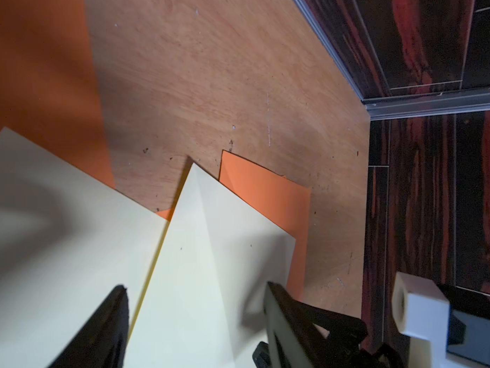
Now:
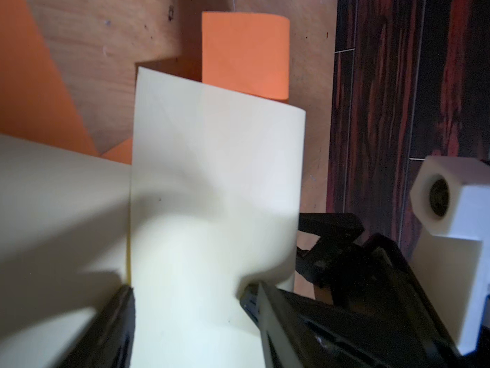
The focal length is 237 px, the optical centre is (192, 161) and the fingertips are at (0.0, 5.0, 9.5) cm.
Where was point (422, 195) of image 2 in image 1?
[397, 304]
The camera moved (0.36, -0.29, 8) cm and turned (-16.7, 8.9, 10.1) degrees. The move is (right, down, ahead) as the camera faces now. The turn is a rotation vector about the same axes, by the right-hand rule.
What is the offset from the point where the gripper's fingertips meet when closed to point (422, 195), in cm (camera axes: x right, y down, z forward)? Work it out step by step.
Same point in image 1: (397, 304)
Lens distortion: small
Corrected for the turn = (397, 304) rotated by (16.7, -8.9, -10.1) degrees = (337, 186)
Disparity in x = 337 - 422 = -85 px
Pixels from centre = 337 - 192 = 145 px
Depth = (focal length * move right - pixels from centre * move ahead) / disparity = (237 * 0.36 - 145 * 8) / (-85) = (85.32 - 1160) / (-85) = -1074.68 / (-85) = 12.6 cm
Right of the camera = (x - centre x) * depth / focal length = (422 - 192) * 12.6 / 237 = 12.2 cm
Down from the camera = (y - centre y) * depth / focal length = (195 - 161) * 12.6 / 237 = 1.8 cm
Offset = (right, down, depth) - fingertips = (12.2, 1.8, 12.6) - (0.0, 5.0, 9.5) = (12.2, -3.2, 3.1) cm
Between the fingers? no
